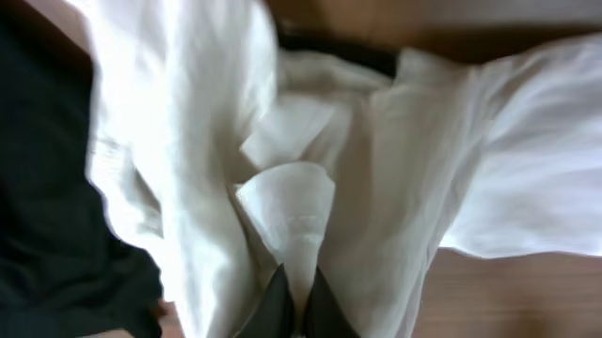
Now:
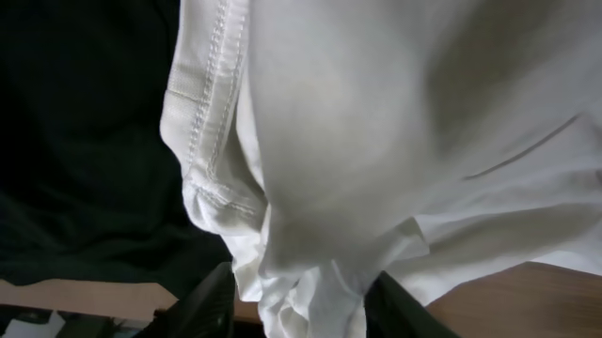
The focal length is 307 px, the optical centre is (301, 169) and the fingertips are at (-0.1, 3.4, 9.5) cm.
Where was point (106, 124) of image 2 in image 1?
[59, 184]
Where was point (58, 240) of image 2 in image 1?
[21, 295]
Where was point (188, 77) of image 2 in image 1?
[104, 144]
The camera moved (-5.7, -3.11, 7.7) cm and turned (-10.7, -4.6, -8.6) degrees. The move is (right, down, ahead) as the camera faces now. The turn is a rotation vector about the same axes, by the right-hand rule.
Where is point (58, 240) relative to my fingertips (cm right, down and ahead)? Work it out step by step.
Match in image 1: (21, 295)
Lens distortion: small
Without the rotation = (21, 295) rotated by (10.7, 4.6, 8.6) degrees = (64, 190)
Shift in y = 190 - 240 = -50 px
Pixels from centre = 190 - 169 = 21 px
Depth = (focal length × move down - pixels from centre × move ahead) / shift = (307 × (-3.11) - 21 × 7.7) / (-50) = (-954.77 - 161.7) / (-50) = -1116.47 / (-50) = 22.3 cm
Right of the camera ≈ -17.9 cm
Down from the camera ≈ 5.3 cm
Offset = (right, down, depth) - fingertips = (-17.9, 5.3, 22.3) - (-0.1, 3.4, 9.5) = (-17.8, 1.9, 12.8) cm
Between the fingers? no
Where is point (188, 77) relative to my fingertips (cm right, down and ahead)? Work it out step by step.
Match in image 1: (104, 144)
Lens distortion: too large to triangulate
Depth by eye ≈ 9.7 cm
Right of the camera = (x - centre x) × depth / focal length = (188 - 301) × 9.7 / 307 = -3.6 cm
Down from the camera = (y - centre y) × depth / focal length = (77 - 169) × 9.7 / 307 = -2.9 cm
Offset = (right, down, depth) - fingertips = (-3.6, -2.9, 9.7) - (-0.1, 3.4, 9.5) = (-3.5, -6.3, 0.2) cm
Between the fingers? no
